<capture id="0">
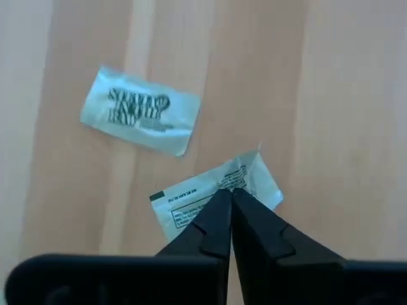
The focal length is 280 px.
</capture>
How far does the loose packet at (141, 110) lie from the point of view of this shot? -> roughly 146 millimeters
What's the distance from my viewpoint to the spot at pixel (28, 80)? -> roughly 152 millimeters
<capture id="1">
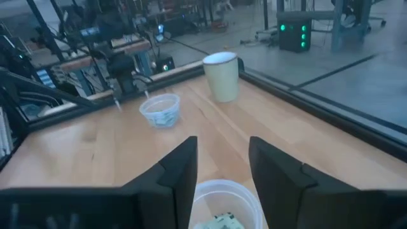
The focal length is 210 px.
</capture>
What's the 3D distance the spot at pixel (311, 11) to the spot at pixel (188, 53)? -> roughly 2106 millimeters
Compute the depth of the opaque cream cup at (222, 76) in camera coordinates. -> roughly 521 millimeters
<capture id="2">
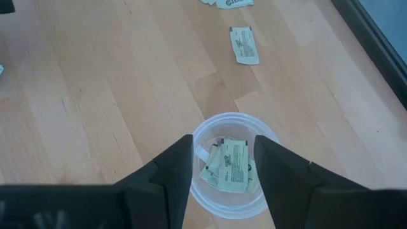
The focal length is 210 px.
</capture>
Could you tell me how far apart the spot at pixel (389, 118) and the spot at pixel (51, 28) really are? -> roughly 497 millimeters
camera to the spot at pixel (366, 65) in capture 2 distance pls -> roughly 324 millimeters
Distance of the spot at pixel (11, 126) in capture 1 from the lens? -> roughly 654 millimeters
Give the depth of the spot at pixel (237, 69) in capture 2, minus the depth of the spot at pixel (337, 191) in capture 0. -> 157 millimeters
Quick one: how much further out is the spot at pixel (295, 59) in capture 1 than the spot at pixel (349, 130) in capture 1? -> roughly 2762 millimeters
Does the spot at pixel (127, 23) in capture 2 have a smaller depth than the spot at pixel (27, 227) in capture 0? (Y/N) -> N
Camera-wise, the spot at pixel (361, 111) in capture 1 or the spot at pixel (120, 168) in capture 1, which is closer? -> the spot at pixel (120, 168) in capture 1
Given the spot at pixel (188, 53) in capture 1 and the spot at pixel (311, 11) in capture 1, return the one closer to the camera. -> the spot at pixel (311, 11) in capture 1
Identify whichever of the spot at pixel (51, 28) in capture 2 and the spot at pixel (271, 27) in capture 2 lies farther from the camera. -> the spot at pixel (271, 27) in capture 2
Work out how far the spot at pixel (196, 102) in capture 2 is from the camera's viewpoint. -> roughly 275 millimeters
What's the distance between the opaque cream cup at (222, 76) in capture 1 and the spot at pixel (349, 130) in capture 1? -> roughly 291 millimeters
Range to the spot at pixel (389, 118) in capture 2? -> roughly 307 millimeters
